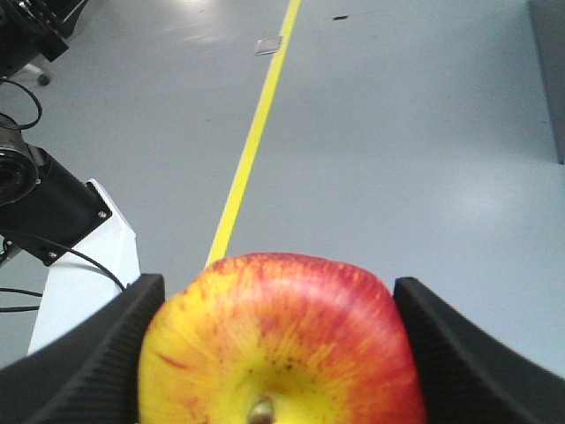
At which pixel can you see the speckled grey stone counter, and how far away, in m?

no speckled grey stone counter in view

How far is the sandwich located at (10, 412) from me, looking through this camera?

not in frame

What's the distance to the surface at (155, 112) from the camera position?

2.06 m

Where in the image can you see the apple?

(282, 345)

